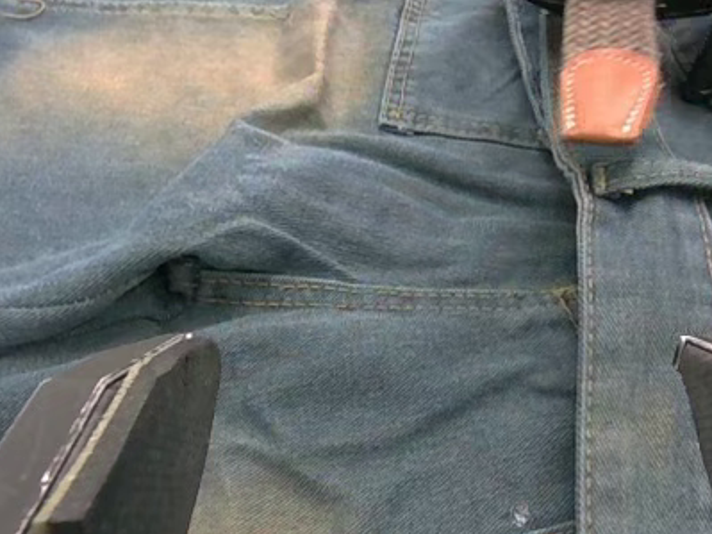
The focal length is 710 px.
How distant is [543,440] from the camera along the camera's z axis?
0.728 ft

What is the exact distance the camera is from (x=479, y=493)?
0.213m

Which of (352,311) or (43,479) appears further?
(352,311)

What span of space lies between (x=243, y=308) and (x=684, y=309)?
0.489 ft

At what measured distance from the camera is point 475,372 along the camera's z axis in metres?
0.235

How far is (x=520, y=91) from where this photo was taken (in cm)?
30.8

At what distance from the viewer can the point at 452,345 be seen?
0.784 ft

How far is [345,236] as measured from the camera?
25.5cm

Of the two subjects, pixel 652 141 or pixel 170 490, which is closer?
pixel 170 490

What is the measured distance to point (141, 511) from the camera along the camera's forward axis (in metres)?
0.075

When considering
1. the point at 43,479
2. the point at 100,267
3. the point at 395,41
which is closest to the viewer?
the point at 43,479

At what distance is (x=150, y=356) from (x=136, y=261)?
155mm

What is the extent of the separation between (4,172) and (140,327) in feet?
0.350

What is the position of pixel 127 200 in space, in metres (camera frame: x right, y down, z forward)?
(-0.088, -0.025, 0.283)

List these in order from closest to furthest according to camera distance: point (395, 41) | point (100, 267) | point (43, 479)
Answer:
point (43, 479), point (100, 267), point (395, 41)

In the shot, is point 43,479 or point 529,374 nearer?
point 43,479

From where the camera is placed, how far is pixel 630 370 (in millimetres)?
219

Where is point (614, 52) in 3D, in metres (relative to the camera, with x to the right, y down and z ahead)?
(0.088, -0.073, 0.240)

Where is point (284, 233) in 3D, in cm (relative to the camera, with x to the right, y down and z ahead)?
(-2.4, -1.1, 24.7)

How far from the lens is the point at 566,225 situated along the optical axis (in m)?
0.266

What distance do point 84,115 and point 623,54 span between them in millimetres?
222

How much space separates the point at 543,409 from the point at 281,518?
9.1 cm

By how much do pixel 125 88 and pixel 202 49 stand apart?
0.131 feet
